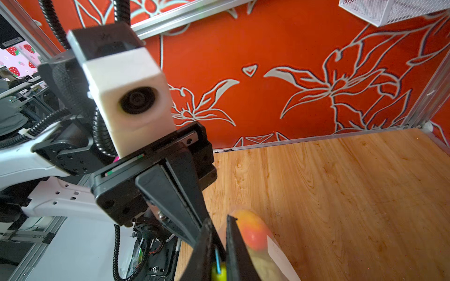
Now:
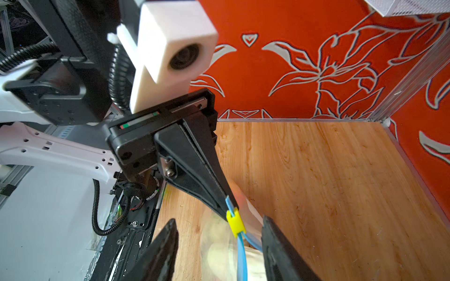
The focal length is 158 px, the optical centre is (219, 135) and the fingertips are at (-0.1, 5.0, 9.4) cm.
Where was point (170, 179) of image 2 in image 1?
[163, 223]
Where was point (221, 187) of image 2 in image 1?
[209, 233]
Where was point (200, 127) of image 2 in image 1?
[183, 164]
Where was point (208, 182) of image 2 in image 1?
[189, 229]
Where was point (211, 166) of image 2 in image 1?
[195, 208]
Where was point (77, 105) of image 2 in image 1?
[86, 155]
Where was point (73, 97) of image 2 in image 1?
[82, 149]
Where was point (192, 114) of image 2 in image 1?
[175, 152]
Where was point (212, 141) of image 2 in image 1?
[202, 177]
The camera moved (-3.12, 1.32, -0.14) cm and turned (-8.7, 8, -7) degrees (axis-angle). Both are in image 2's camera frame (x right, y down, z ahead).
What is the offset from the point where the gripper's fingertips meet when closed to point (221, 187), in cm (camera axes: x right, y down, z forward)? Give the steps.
Same point in image 1: (209, 233)
Lens distortion: small
Corrected for the turn = (209, 233) rotated by (8.7, -8, 7) degrees = (178, 201)
Parallax in x = 178 - 221 = -43 px
Pixels from centre = 178 - 219 = -41 px
Depth = (focal length * move right - pixels from centre * move ahead) / parallax = (158 * (-3.12) - (-41) * (-0.14)) / (-43) = (-492.96 - 5.74) / (-43) = -498.7 / (-43) = 11.6 cm
Right of the camera ≈ 0.1 cm
Down from the camera ≈ 3.6 cm
From the fingertips = (right, down, depth) - fingertips = (0.1, 3.6, 11.6) - (-0.1, 5.0, 9.4) = (0.2, -1.4, 2.2) cm
Between the fingers? no
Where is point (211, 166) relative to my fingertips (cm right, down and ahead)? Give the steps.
Same point in image 1: (195, 208)
Lens distortion: small
Corrected for the turn = (195, 208) rotated by (8.7, -8, 7) degrees = (167, 178)
Parallax in x = 167 - 211 = -44 px
Pixels from centre = 167 - 219 = -52 px
Depth = (focal length * move right - pixels from centre * move ahead) / parallax = (158 * (-3.12) - (-52) * (-0.14)) / (-44) = (-492.96 - 7.28) / (-44) = -500.24 / (-44) = 11.4 cm
Right of the camera = (x - centre x) * depth / focal length = (211 - 219) * 11.4 / 158 = -0.6 cm
Down from the camera = (y - centre y) * depth / focal length = (166 - 135) * 11.4 / 158 = 2.2 cm
From the fingertips = (right, down, depth) - fingertips = (-0.6, 2.2, 11.4) - (-0.1, 5.0, 9.4) = (-0.5, -2.8, 2.0) cm
Between the fingers? no
